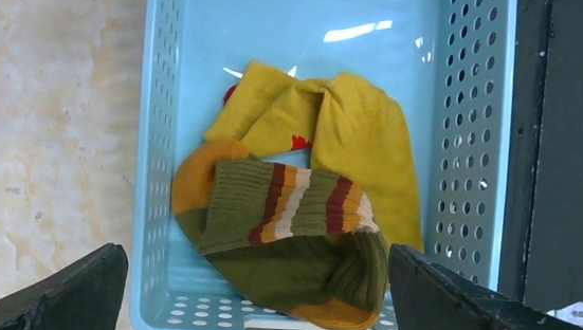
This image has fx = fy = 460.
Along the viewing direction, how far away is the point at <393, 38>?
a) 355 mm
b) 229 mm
a
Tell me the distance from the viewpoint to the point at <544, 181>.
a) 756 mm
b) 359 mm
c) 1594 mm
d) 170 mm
b
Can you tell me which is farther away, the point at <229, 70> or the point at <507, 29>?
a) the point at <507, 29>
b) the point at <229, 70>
b
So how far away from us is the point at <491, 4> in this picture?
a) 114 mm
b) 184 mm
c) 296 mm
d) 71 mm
c
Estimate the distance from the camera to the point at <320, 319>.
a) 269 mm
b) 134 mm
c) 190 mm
a
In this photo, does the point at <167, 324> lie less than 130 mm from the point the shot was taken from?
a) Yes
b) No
b
